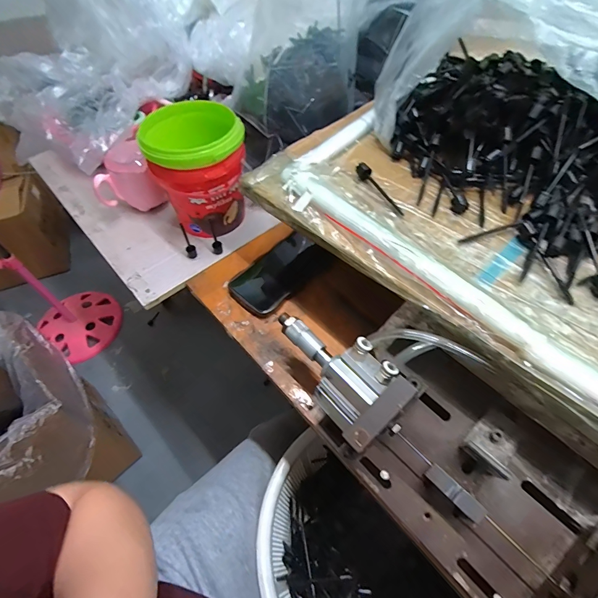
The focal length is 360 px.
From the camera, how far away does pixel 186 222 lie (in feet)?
1.77

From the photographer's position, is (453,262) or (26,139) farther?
(26,139)

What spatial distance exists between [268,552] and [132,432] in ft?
2.68

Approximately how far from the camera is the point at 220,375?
120.3cm

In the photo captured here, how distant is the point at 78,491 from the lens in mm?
290

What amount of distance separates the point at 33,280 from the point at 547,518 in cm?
134.0

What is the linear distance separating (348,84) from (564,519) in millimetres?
566

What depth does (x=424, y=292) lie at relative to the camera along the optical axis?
0.31 m

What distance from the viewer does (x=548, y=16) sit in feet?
0.96

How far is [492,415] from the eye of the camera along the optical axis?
1.076 ft

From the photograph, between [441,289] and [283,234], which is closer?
[441,289]

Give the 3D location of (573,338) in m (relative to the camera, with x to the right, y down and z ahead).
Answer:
(0.218, 0.032, 0.283)

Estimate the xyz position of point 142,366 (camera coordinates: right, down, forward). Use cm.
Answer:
(-55.2, 23.6, 125.5)

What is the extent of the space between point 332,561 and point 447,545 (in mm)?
252

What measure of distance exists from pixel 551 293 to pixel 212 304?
1.234 ft

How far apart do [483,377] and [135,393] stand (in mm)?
1124

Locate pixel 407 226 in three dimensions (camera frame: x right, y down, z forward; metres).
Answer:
(0.111, -0.074, 0.363)

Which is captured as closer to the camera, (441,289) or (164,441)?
(441,289)

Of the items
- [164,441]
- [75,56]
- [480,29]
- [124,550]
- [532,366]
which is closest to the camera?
[124,550]

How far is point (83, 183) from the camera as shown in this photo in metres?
0.62

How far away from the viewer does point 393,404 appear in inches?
11.48

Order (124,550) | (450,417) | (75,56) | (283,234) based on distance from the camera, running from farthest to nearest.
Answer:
(75,56) → (283,234) → (450,417) → (124,550)

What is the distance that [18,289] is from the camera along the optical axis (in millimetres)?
1383
